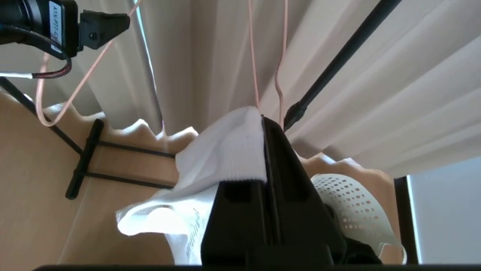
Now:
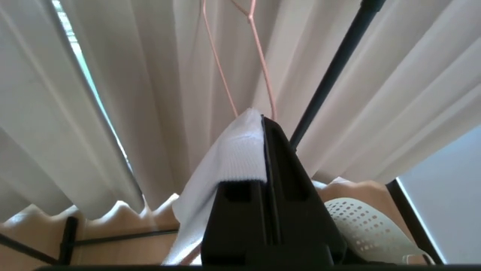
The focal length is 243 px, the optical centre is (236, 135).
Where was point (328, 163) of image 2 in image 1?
[341, 142]
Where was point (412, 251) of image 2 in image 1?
[390, 241]
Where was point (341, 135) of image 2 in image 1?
[363, 114]
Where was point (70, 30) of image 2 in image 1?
out of view
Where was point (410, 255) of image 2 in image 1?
[387, 244]
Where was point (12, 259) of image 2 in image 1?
[48, 139]
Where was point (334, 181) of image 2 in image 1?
[345, 160]
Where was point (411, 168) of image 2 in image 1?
[425, 170]
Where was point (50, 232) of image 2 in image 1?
[80, 127]
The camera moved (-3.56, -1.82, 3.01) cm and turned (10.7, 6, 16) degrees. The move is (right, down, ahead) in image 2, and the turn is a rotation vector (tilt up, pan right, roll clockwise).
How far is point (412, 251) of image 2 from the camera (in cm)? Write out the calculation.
Match in image 1: (390, 241)
Lens distortion: small
With the camera's turn undone = (390, 241) rotated by (-10.7, -6, -16) degrees = (397, 244)
Disparity in x = 397 - 412 = -15 px
Pixels from centre = 397 - 236 = 161 px
Depth = (focal length · move right - pixels from centre · move ahead) / disparity = (243 · (-3.56) - 161 · 3.01) / (-15) = (-865.08 - 484.61) / (-15) = -1349.69 / (-15) = 90.0 cm
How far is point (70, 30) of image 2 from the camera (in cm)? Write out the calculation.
Match in image 1: out of view, so can't triangulate
Depth ≈ 43.8 cm
